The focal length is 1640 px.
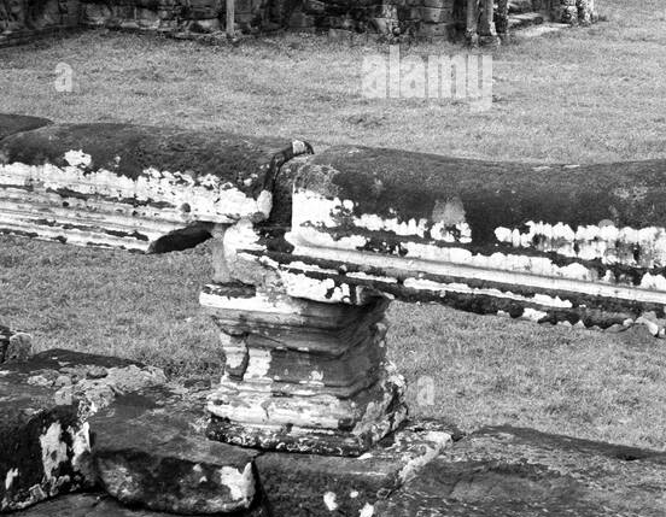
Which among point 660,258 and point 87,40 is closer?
point 660,258

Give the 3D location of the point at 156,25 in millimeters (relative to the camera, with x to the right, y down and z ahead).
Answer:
(-1587, -2090, 14742)

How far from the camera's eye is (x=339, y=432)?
3.27 meters

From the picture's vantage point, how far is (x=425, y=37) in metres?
14.3

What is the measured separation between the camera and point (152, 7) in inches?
582

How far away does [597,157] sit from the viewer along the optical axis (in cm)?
988

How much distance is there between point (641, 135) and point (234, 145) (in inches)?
293

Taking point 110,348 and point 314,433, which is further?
point 110,348

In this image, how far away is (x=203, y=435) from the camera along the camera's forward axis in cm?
336

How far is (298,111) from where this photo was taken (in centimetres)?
1136

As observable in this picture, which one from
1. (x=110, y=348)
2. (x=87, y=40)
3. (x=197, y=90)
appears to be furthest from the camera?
(x=87, y=40)

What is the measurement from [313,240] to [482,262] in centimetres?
35

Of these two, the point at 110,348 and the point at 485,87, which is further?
the point at 485,87

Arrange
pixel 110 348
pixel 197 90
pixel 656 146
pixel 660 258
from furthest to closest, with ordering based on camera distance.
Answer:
pixel 197 90 > pixel 656 146 > pixel 110 348 > pixel 660 258

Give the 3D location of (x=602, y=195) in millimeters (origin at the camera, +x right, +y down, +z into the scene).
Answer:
(486, -112, 2942)

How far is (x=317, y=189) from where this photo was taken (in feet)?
10.4

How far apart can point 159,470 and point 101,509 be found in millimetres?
148

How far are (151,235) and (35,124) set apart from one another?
0.40 m

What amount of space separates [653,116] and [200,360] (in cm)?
558

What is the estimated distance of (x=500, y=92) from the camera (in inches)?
476

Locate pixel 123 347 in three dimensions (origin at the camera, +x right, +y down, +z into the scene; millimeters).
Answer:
(-811, 343, 6488)

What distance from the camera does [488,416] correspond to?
5798 millimetres

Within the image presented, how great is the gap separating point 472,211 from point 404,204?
0.14m
